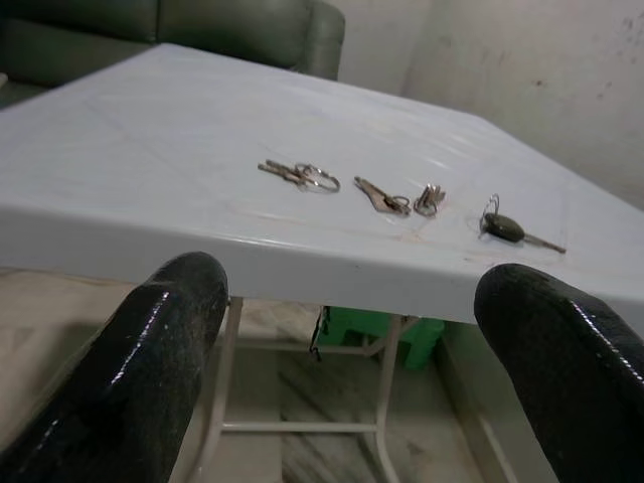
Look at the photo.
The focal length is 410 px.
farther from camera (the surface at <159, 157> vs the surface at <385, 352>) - The surface at <385, 352>
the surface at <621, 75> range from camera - 83.4 centimetres
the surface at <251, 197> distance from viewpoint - 30.1 centimetres
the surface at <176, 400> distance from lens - 7.3 centimetres
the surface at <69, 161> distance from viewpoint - 28.0 centimetres
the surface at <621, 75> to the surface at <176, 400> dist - 105.3 centimetres
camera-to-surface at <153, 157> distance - 32.1 centimetres
